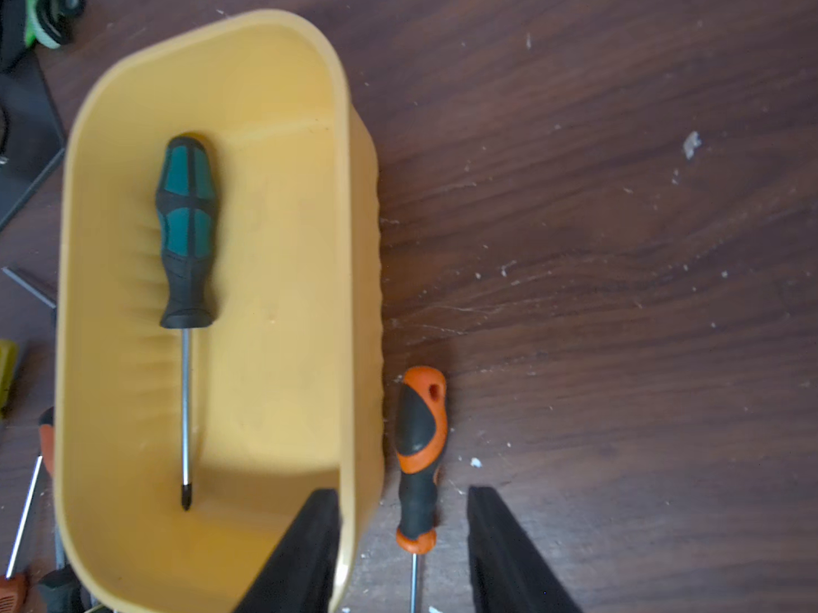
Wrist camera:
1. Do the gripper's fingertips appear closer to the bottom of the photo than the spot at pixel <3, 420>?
Yes.
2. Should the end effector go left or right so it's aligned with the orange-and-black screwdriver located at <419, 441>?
To grasp the orange-and-black screwdriver located at <419, 441>, the jaws have to slide right.
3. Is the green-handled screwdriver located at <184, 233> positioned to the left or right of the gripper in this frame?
To grasp the green-handled screwdriver located at <184, 233>, the jaws have to slide left.
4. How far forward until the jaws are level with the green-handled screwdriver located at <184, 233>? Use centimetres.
In the pointing direction, the distance still to close between the jaws and the green-handled screwdriver located at <184, 233> is 14.9 cm.
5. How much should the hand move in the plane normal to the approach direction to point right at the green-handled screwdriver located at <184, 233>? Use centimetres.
In the gripper's frame, pointing the fingers straight at the green-handled screwdriver located at <184, 233> calls for a shift of 12.0 cm to the left and 2.1 cm up.
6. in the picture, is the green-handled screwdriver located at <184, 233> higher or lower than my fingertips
In the picture, the green-handled screwdriver located at <184, 233> appears higher than the fingertips.
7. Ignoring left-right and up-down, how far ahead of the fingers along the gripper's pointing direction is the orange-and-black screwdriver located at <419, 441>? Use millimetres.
The forward offset of the orange-and-black screwdriver located at <419, 441> from the gripper's fingertips along the gripper's pointing direction is 61 mm.
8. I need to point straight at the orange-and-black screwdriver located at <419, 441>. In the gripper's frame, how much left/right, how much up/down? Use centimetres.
The sideways and vertical offset from the gripper's axis to the orange-and-black screwdriver located at <419, 441> is 1.3 cm to the right and 4.1 cm down.
